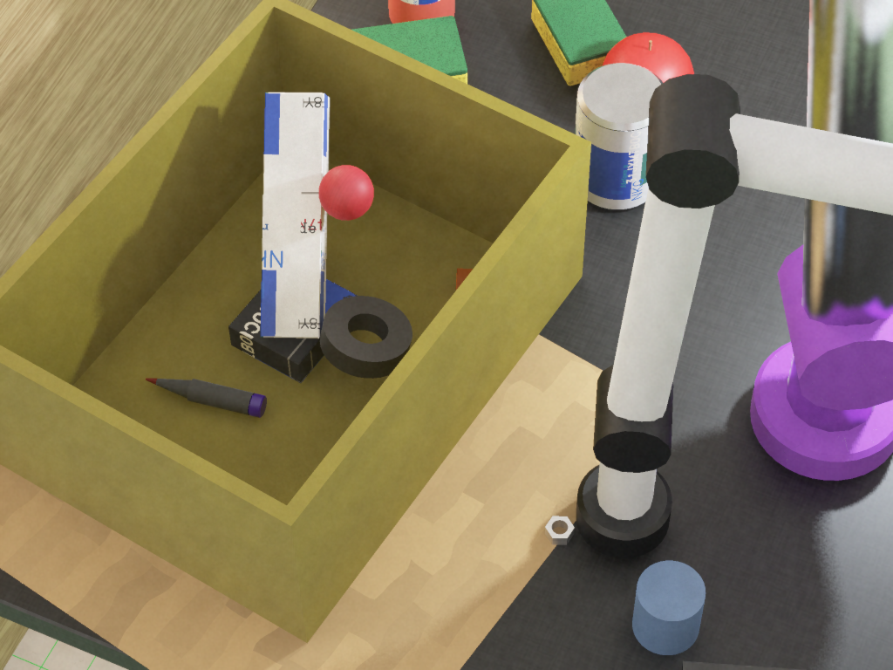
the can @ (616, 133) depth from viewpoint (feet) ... 5.7
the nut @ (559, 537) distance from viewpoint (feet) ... 5.3
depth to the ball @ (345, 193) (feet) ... 5.4
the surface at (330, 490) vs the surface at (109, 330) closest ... surface at (330, 490)
